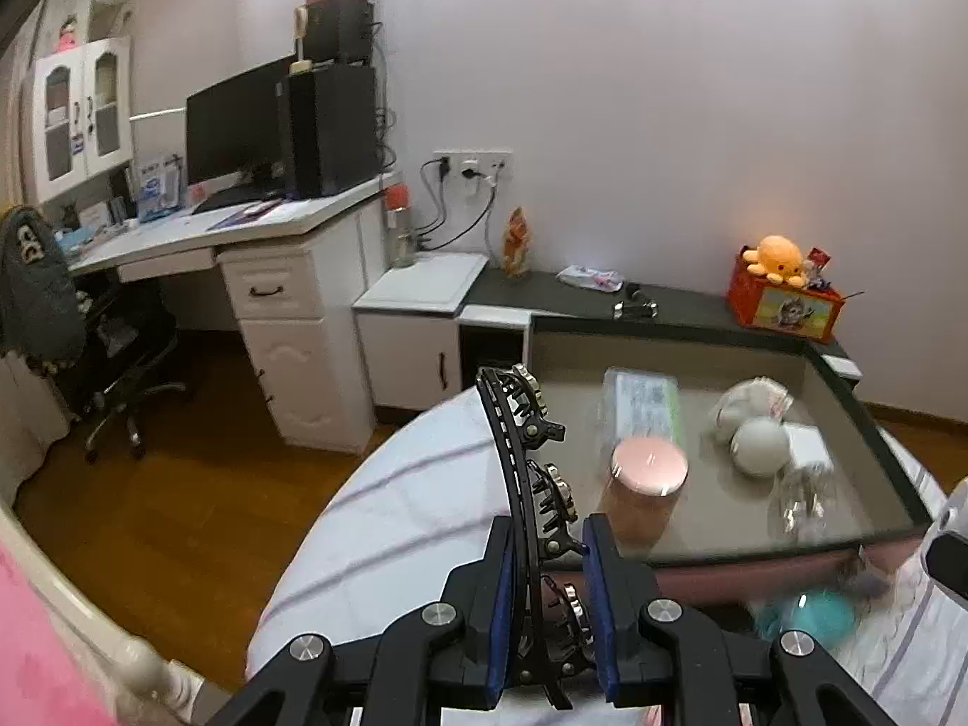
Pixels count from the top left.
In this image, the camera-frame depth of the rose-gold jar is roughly 24.4 centimetres.
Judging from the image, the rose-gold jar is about 6.9 centimetres long.
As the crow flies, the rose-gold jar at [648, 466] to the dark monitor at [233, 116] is 161.4 centimetres.
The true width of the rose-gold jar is 4.0 centimetres.
